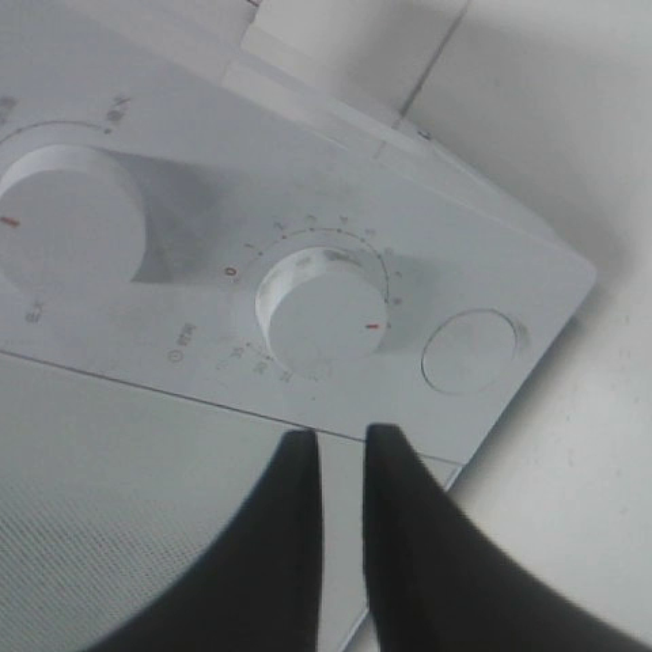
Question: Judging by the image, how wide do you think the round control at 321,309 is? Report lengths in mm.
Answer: Approx. 35 millimeters.

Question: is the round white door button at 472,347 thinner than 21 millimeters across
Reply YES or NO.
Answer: NO.

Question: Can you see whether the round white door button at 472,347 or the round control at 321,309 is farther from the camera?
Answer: The round white door button.

